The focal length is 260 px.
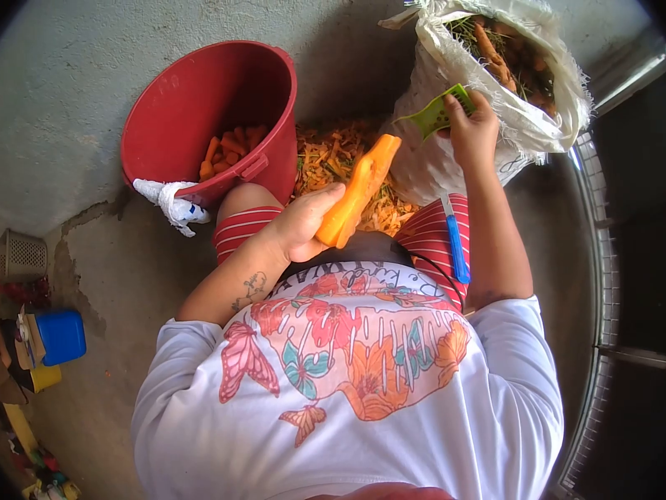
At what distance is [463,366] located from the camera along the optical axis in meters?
0.21

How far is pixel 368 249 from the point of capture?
400 millimetres

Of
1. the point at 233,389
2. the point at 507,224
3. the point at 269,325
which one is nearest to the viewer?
the point at 233,389

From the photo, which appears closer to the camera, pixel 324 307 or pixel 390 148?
pixel 324 307

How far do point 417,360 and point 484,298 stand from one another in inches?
7.18

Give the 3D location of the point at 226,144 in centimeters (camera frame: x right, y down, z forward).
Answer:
(-37.9, -37.8, 80.3)

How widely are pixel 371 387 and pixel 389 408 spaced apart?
0.03 meters

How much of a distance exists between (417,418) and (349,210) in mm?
242

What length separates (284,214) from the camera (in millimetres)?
301

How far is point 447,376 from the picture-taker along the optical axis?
19.2 cm

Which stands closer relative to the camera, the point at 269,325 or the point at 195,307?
the point at 269,325

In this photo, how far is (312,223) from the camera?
0.977 ft

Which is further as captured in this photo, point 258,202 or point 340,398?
point 258,202

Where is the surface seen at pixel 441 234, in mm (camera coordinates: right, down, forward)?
(220, -32, 485)

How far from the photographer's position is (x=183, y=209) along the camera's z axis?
47.0 cm

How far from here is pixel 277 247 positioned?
0.31m

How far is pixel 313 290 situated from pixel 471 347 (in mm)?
209

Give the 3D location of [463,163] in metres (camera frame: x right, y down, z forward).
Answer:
(0.169, -0.112, 0.286)

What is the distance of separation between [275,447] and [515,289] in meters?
0.34

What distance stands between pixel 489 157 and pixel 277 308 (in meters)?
0.32

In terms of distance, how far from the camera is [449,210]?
1.521 feet

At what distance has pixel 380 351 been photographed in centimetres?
23.2

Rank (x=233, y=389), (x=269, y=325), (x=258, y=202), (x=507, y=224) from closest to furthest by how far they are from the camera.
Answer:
(x=233, y=389) < (x=269, y=325) < (x=507, y=224) < (x=258, y=202)
